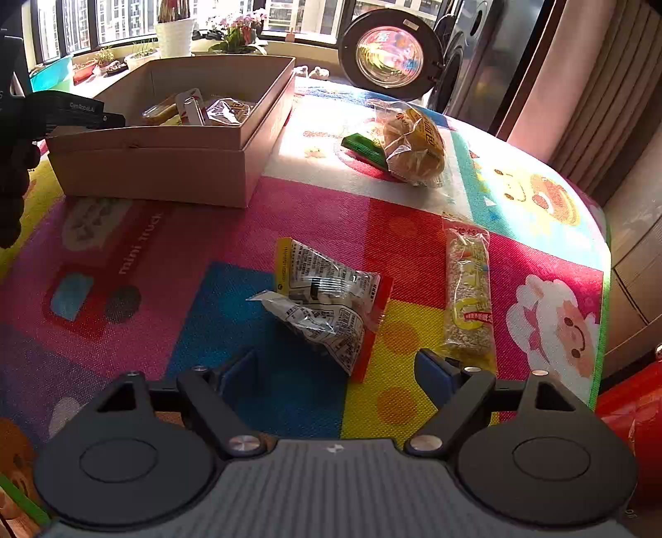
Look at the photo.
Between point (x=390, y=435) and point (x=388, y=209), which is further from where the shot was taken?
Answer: Point (x=388, y=209).
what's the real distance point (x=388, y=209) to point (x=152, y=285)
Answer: Around 19.2 cm.
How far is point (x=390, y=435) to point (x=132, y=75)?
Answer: Around 43.9 cm.
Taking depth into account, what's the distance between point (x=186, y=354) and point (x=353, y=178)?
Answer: Around 20.3 cm.
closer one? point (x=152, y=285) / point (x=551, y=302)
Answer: Point (x=152, y=285).
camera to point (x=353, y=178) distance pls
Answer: Around 27.1 cm.
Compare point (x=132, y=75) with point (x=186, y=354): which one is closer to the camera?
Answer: Point (x=186, y=354).
